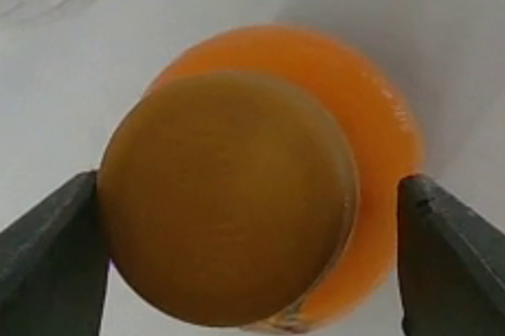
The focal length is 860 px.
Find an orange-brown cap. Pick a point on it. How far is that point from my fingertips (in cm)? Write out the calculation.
Where the fingertips would meet: at (251, 195), depth: about 14.9 cm
Orange-brown cap: at (227, 181), depth: about 13.6 cm
Forward = object depth - fingertip depth = 13.6 - 14.9 = -1.3 cm
Right of the fingertips: about -0.4 cm
Down from the fingertips: about -0.4 cm
Distance = sqrt(forward^2 + right^2 + down^2) = sqrt((-1.3)^2 + (-0.4)^2 + (-0.4)^2) = 1.4 cm
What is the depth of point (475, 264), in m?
0.101
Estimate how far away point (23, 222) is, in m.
0.119
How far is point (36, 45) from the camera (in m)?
0.266
